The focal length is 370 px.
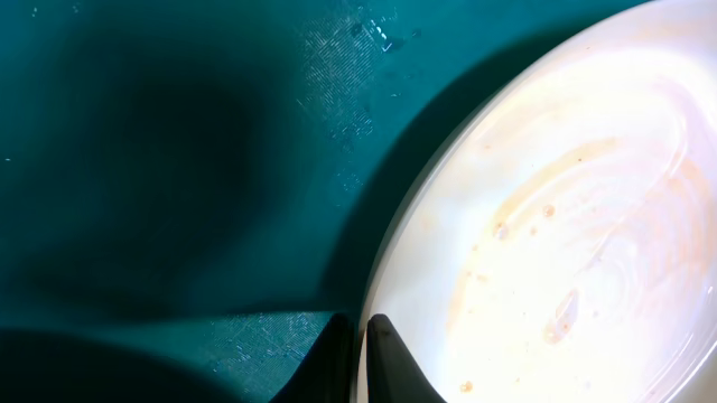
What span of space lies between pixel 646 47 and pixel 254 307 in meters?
0.13

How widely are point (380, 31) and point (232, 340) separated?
88 millimetres

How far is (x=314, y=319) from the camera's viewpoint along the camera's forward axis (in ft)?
0.34

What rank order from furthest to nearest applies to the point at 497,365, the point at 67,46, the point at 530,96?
the point at 497,365 > the point at 530,96 > the point at 67,46

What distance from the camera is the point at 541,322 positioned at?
0.12 metres

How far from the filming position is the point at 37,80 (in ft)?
0.23

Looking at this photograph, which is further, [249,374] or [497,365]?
[497,365]

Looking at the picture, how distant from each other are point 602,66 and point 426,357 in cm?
9.9

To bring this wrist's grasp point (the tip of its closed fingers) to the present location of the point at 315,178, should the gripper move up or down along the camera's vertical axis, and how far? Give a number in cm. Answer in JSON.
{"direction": "up", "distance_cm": 4.0}

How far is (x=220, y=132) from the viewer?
83 mm

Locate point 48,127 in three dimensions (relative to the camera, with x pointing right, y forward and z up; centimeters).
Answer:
(-6.4, 7.4, 1.6)

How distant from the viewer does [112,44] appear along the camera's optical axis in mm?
73

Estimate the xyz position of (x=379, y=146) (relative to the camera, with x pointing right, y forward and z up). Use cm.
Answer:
(0.5, 9.4, 1.5)

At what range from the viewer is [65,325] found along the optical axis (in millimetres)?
85

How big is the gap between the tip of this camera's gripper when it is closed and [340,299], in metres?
0.01

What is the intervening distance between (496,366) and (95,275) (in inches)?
4.73

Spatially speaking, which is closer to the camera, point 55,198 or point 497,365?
point 55,198

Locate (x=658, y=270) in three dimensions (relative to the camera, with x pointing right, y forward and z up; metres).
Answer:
(0.110, 0.133, -0.025)

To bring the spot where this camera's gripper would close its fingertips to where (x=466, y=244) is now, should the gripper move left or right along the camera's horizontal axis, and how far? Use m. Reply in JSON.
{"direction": "right", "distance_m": 0.032}

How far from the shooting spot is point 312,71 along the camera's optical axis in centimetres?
8.5

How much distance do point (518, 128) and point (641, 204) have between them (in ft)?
0.19

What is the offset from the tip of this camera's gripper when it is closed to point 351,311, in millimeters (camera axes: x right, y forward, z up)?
(-2, 9, 2)

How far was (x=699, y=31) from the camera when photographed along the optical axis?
0.364ft

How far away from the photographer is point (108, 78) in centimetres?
7.4

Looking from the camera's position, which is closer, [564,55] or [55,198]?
[55,198]

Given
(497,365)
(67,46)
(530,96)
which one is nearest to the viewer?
(67,46)

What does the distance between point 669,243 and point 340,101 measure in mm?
131
